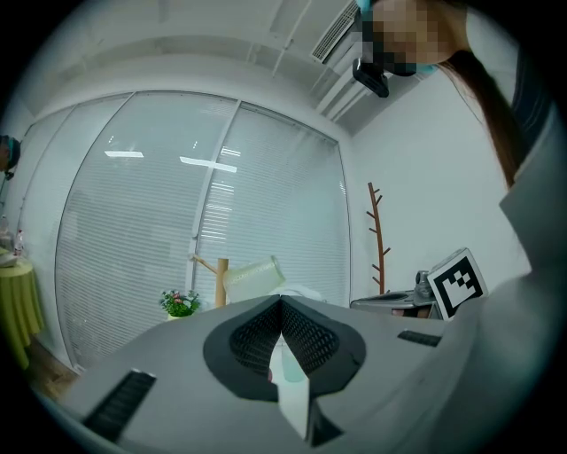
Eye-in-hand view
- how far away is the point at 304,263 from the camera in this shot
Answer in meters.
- 0.810 m
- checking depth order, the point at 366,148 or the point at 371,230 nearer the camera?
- the point at 371,230
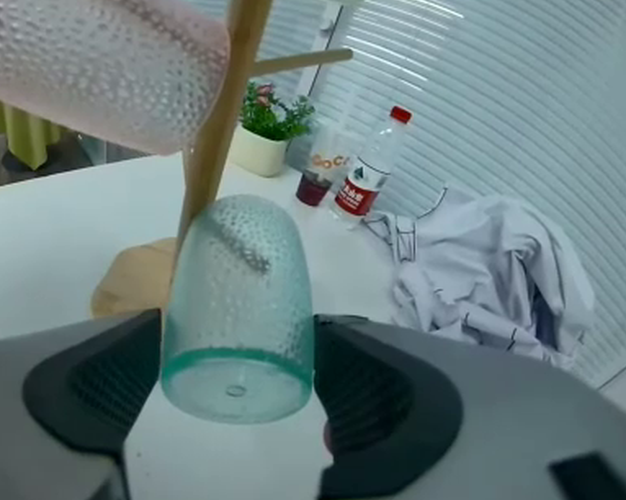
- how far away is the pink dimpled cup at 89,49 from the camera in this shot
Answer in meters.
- 0.037 m
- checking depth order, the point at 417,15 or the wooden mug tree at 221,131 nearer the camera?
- the wooden mug tree at 221,131
